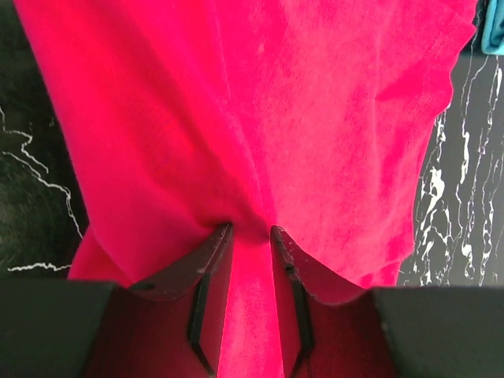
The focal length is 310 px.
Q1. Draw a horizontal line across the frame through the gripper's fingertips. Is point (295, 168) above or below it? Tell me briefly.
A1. Point (295, 168) appears above the gripper's fingertips in the frame.

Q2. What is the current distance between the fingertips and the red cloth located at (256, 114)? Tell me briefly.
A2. Close to 0.055 m.

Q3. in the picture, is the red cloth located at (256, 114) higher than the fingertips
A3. Yes.

